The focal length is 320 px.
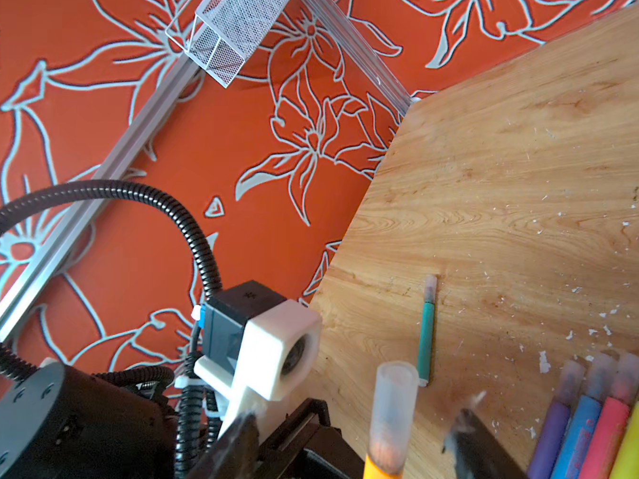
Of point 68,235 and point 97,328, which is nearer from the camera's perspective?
point 68,235

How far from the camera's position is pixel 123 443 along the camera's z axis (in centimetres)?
17.7

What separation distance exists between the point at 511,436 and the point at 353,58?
775 millimetres

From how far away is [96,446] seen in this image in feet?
0.547

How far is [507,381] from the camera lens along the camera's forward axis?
11.57 inches

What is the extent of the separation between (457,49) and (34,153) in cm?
76.2

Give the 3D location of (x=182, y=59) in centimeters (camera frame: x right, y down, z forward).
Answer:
(-23.9, -30.2, 60.8)

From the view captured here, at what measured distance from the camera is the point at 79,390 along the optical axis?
169mm

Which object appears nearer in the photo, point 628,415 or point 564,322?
point 628,415

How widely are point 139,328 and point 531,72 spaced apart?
791mm

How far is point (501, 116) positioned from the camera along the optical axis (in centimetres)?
49.8

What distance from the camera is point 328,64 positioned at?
750 millimetres

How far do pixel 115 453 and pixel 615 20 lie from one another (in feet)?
2.246

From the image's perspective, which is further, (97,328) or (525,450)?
(97,328)

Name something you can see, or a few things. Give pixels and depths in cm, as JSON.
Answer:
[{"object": "wooden worktop", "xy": [551, 166], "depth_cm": 37.3}, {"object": "purple pen", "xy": [549, 441], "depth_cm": 23.7}, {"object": "green pen", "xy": [426, 332], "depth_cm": 39.0}]

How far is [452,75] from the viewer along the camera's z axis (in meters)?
0.690

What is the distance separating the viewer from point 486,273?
374 mm

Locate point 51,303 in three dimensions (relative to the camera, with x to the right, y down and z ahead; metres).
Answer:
(-0.418, 0.095, 0.557)
